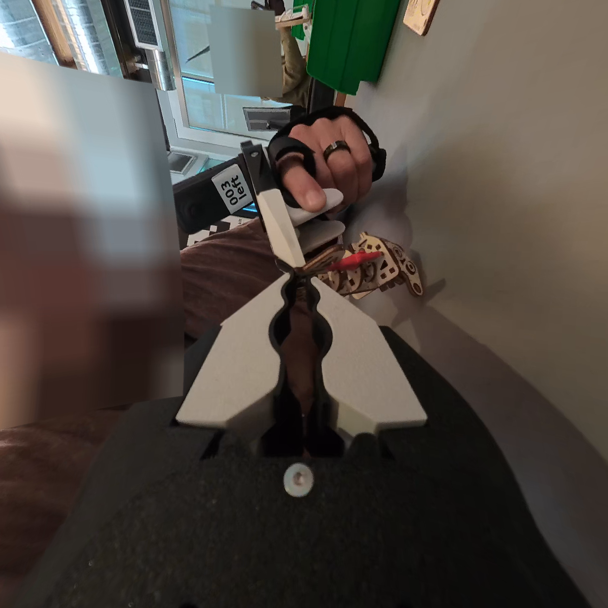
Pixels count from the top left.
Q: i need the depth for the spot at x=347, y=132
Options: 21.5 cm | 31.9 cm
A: 21.5 cm
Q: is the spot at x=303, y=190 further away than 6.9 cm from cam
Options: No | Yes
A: Yes
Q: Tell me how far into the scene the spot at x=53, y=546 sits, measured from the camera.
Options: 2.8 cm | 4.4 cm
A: 4.4 cm
